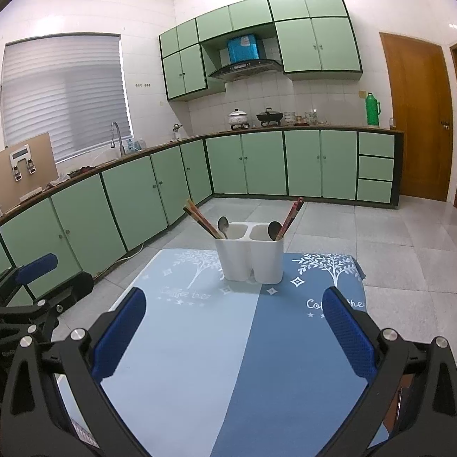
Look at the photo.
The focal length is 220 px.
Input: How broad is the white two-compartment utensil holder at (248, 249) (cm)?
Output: 13.9 cm
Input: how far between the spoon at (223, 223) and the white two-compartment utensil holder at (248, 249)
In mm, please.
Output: 92 mm
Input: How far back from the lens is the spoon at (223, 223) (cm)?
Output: 49.2 cm
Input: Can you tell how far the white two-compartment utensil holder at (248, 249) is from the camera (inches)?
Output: 17.5 in
